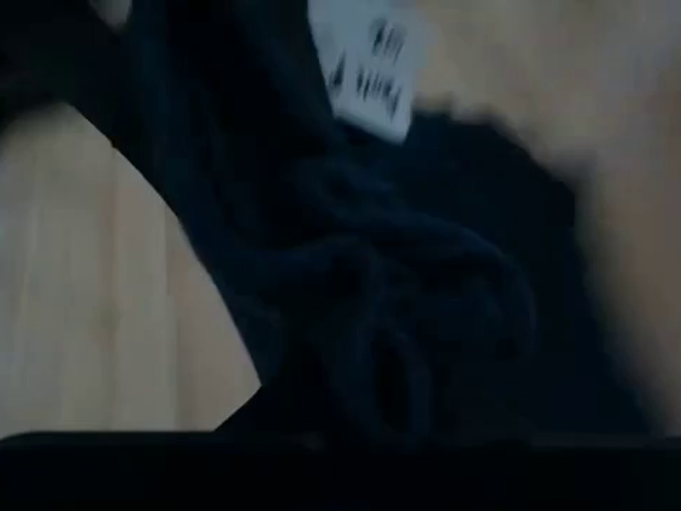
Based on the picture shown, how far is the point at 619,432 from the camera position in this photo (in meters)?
0.253

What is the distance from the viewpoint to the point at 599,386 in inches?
10.46

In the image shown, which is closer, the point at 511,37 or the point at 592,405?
the point at 592,405

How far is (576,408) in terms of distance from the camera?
25.9 cm

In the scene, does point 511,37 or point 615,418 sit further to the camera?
point 511,37

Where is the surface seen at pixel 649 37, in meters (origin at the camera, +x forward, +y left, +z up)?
(0.387, -0.247, 0.175)

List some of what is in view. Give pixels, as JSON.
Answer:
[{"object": "white label", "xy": [372, 64]}]

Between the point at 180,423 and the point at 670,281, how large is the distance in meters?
0.324

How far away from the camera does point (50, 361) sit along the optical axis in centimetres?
35.3

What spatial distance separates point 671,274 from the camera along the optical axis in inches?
11.53

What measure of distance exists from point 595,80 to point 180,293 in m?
0.370

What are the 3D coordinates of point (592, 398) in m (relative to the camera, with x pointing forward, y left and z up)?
(0.263, -0.138, -0.079)

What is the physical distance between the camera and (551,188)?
33.6 centimetres

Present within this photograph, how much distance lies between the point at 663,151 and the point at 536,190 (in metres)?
0.089

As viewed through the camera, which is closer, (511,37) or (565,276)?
(565,276)

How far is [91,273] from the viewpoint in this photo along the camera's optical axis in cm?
39.0

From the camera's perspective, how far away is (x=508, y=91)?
39.0 cm

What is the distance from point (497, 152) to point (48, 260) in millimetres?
402
